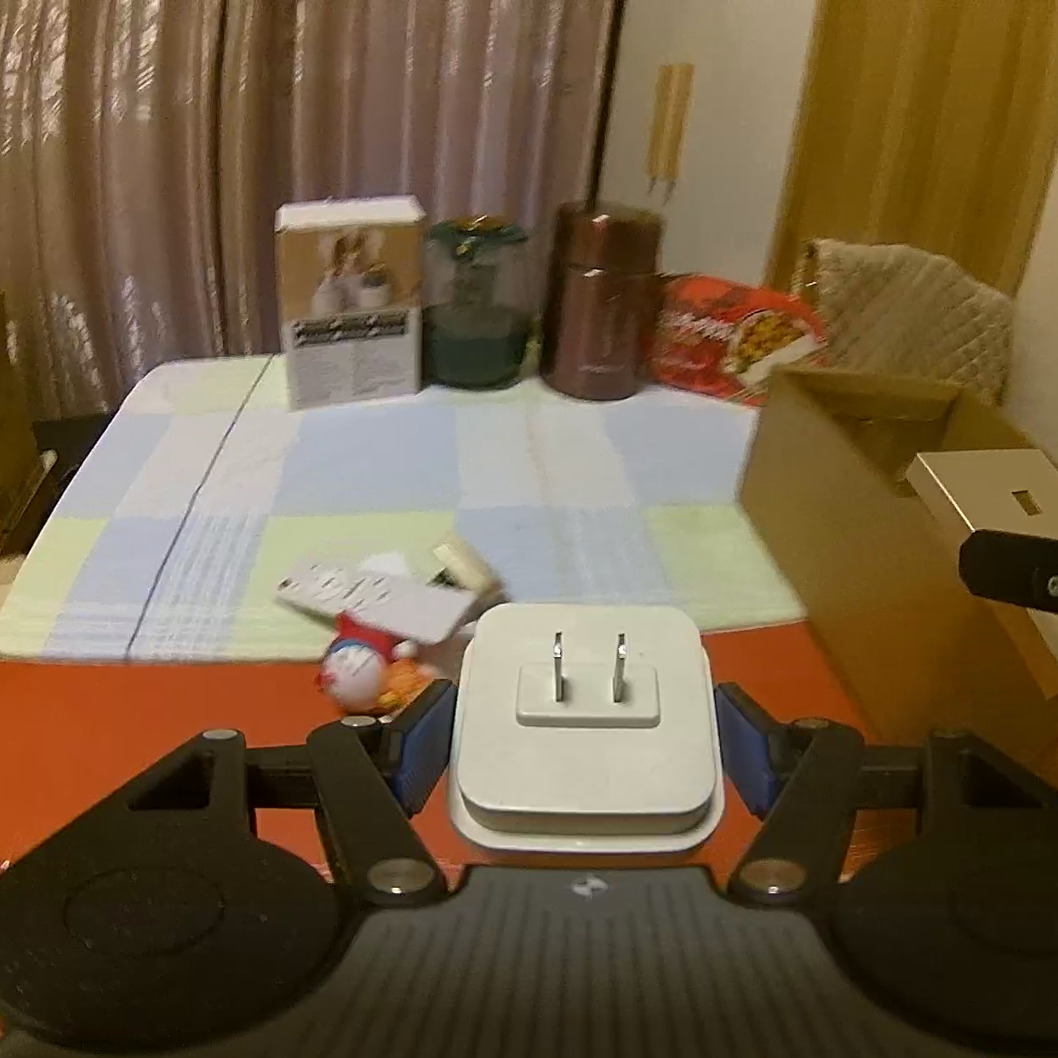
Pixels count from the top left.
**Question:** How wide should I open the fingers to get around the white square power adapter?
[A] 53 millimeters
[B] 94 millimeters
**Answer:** A

